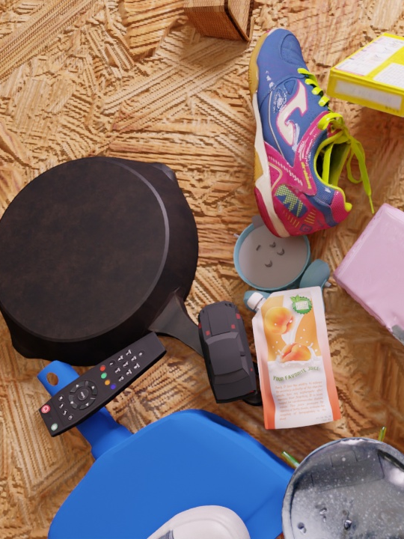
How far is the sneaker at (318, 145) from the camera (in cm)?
66.0
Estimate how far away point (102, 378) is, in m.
0.619
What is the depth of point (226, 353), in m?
0.599
